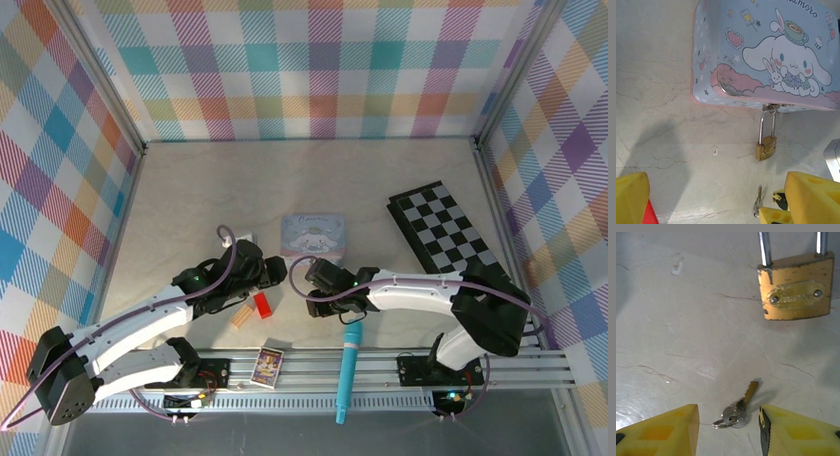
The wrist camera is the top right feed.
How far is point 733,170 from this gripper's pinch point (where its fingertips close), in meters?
0.14

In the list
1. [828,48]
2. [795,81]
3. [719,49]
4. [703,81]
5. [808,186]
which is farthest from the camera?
[828,48]

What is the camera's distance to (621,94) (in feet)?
0.57

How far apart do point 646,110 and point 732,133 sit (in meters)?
0.11

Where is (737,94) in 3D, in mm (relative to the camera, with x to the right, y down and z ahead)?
(8, -15, 154)

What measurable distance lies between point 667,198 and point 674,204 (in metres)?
0.01

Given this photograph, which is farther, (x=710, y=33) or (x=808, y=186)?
(x=710, y=33)

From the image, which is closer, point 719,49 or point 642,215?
point 642,215

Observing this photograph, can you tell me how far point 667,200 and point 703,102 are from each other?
0.362 feet

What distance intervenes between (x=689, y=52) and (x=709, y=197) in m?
0.17

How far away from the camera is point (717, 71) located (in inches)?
5.82

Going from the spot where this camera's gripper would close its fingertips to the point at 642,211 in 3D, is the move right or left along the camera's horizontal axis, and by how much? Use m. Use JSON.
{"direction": "left", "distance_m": 0.035}

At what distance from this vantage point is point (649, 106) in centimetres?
18.6

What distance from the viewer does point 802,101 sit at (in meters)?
0.20

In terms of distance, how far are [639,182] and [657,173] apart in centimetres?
11.1

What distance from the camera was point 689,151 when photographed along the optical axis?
0.20 meters

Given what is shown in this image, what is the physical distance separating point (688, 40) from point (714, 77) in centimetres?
9.3

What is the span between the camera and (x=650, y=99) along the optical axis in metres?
0.19

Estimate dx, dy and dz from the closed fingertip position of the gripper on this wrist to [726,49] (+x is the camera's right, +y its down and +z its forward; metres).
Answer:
(0.004, -0.087, 0.060)

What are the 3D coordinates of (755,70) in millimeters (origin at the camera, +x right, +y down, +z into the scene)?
(24, -37, 167)

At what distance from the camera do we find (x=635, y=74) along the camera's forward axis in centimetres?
18.1

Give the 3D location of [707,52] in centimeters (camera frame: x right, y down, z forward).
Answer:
(-2.0, -5.6, 17.3)

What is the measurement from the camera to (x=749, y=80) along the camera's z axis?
0.16 metres

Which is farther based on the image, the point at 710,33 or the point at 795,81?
the point at 795,81

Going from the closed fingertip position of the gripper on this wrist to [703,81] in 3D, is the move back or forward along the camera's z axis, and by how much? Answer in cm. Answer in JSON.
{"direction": "forward", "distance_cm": 8.1}

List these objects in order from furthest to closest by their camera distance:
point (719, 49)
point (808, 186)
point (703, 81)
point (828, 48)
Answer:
point (828, 48), point (703, 81), point (719, 49), point (808, 186)

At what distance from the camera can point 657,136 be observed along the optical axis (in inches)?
7.34
